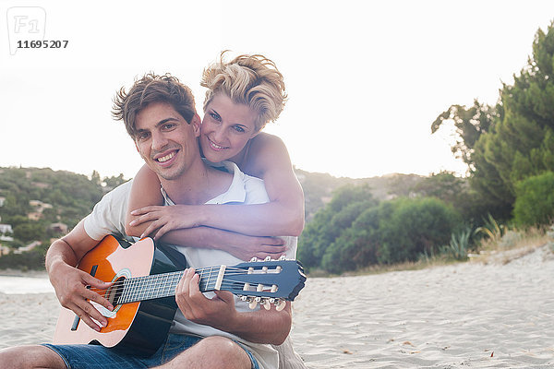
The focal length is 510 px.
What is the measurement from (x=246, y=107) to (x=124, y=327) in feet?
4.06

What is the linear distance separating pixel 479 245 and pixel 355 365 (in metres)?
12.8

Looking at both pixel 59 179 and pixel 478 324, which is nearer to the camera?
pixel 478 324

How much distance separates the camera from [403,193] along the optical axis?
90.9 ft

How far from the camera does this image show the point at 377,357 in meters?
3.98

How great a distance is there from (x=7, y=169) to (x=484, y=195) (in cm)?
2893

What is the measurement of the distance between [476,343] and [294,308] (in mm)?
3315

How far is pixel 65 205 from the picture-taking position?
26.2m

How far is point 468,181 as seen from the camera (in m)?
20.2

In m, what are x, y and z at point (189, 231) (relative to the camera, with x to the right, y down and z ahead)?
(-0.38, 0.20, 2.24)

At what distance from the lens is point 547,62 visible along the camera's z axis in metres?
18.2

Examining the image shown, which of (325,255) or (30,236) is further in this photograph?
(30,236)

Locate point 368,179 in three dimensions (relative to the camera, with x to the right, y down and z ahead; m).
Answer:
(7.81, -0.43, 43.53)

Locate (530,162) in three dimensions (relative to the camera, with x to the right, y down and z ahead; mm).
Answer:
(8503, -728, 17172)

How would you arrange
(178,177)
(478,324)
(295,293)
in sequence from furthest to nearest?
(478,324)
(178,177)
(295,293)

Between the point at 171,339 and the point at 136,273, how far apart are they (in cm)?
34

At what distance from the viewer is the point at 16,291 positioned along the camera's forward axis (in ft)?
48.8

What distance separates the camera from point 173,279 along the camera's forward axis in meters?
2.00

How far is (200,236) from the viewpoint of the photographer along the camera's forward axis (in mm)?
2225

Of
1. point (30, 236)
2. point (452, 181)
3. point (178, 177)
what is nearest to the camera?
point (178, 177)

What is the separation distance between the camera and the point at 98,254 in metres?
2.61

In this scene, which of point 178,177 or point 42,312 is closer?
point 178,177

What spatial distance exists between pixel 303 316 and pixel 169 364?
4.85 metres
